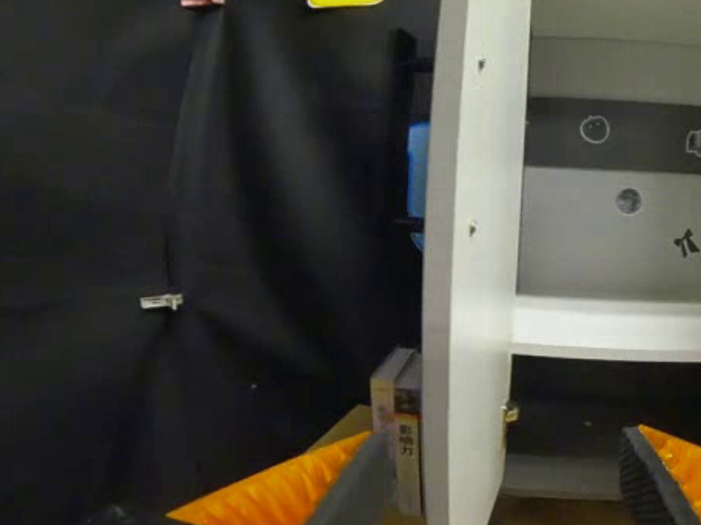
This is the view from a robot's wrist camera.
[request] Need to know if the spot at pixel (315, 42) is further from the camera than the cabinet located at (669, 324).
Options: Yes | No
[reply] Yes
